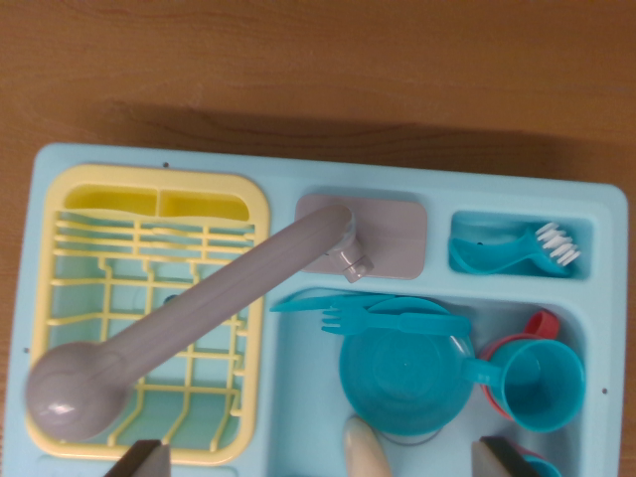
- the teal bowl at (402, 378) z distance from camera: 0.447 meters
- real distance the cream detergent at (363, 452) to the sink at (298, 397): 0.076 meters
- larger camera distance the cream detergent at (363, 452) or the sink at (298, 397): The sink
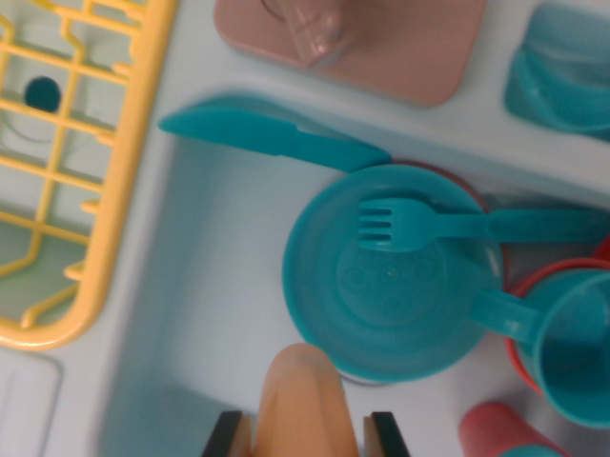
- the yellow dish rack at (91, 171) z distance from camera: 0.271 meters
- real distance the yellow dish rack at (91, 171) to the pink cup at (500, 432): 0.214 meters
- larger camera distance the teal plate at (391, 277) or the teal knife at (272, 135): The teal plate
